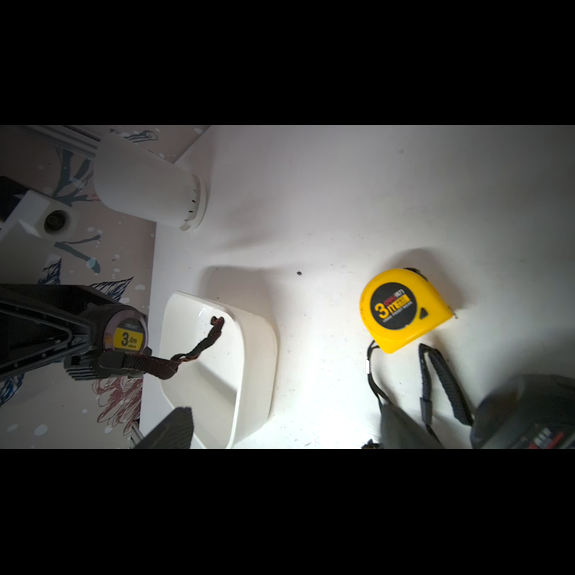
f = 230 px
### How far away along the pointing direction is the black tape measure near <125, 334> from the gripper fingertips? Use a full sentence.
Measured along the approach axis, the fingertips are short of the black tape measure near <125, 334> by 0.089 m.

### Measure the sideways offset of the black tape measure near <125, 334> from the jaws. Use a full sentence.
Lining my fingers up with the black tape measure near <125, 334> takes a sideways move of 0.133 m to the left.

